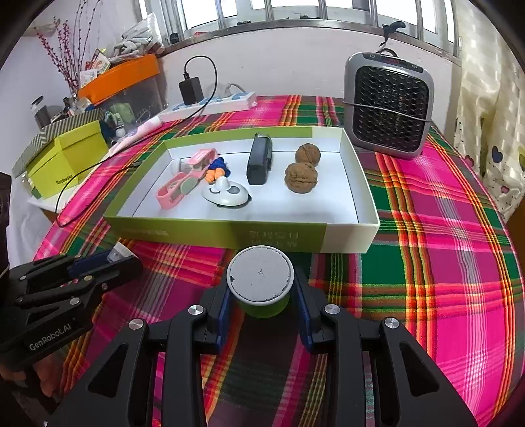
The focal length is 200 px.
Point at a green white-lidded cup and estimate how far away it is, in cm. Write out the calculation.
Location: (259, 275)
Opposite edges: (236, 297), (291, 262)
Apparent size = sqrt((291 - 236)^2 + (297 - 262)^2) = 65 px
Real size: about 3.3 cm
Depth = focal length * real size / apparent size = 200 * 3.3 / 65 = 10.2 cm
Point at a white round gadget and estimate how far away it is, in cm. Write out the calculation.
Location: (225, 193)
Opposite edges: (209, 184), (246, 203)
Apparent size = sqrt((246 - 209)^2 + (203 - 184)^2) = 42 px
Real size: about 3.8 cm
Depth = focal length * real size / apparent size = 200 * 3.8 / 42 = 18.1 cm
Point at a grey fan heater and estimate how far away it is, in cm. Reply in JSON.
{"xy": [389, 92], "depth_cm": 16.0}
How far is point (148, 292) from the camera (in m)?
0.140
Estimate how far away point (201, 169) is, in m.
0.221
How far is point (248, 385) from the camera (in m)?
0.092
